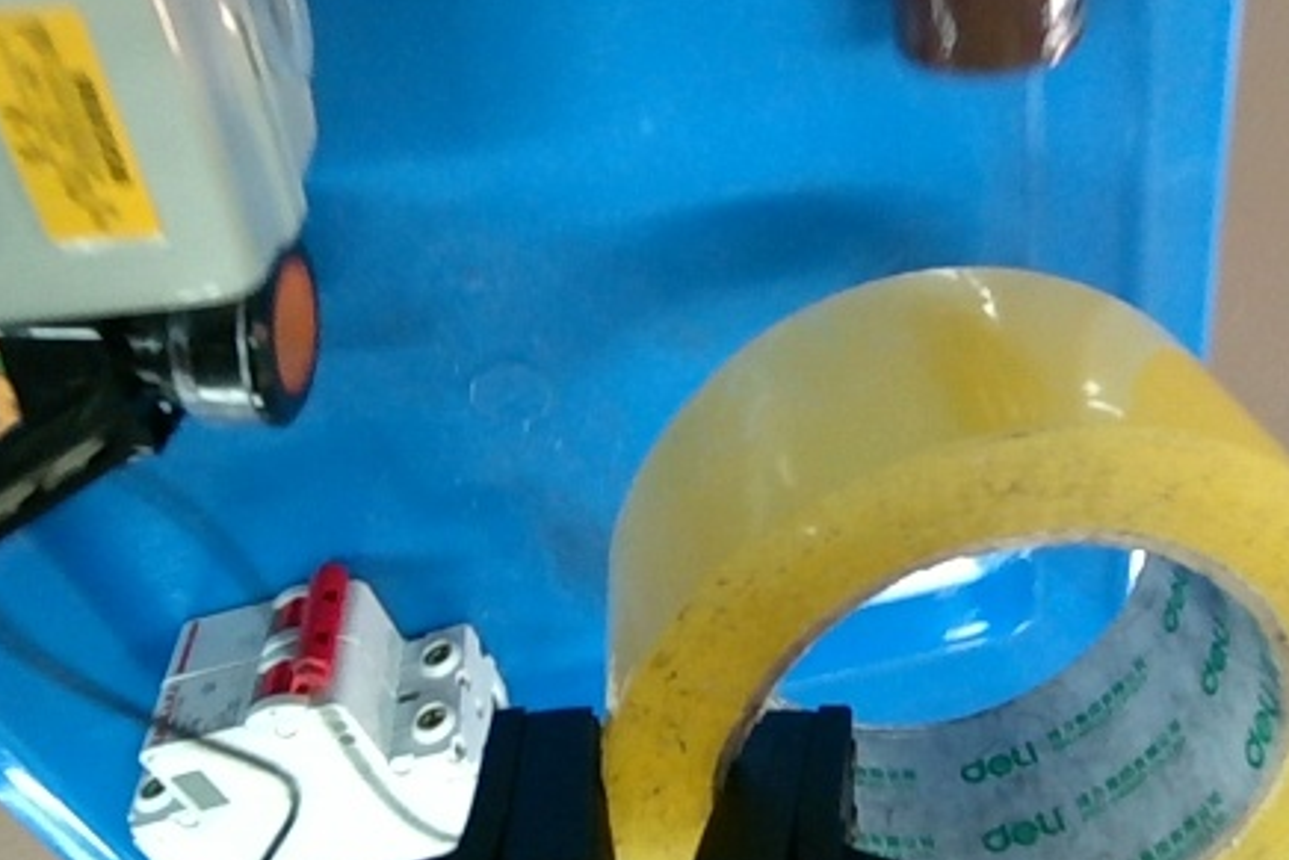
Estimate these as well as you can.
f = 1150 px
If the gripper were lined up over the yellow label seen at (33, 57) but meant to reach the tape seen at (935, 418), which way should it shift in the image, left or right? Right
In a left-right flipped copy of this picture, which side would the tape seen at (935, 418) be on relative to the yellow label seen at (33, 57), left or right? Left
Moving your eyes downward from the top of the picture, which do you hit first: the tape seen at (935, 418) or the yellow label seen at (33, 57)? The yellow label
